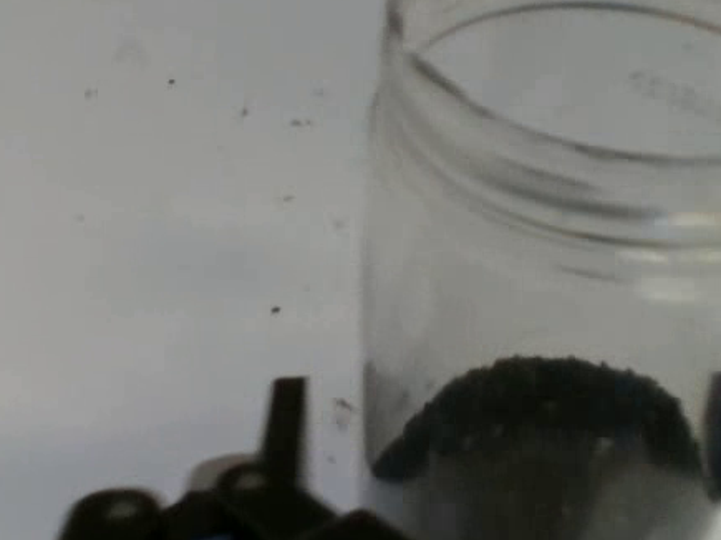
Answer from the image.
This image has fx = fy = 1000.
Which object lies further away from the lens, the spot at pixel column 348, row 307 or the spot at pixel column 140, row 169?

spot at pixel column 140, row 169

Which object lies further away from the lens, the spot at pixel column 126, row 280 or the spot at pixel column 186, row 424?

spot at pixel column 126, row 280

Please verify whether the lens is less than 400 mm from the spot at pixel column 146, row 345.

yes

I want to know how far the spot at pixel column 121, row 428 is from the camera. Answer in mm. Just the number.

302

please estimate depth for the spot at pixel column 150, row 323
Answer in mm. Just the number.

334

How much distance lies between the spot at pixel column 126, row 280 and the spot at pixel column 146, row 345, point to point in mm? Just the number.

33

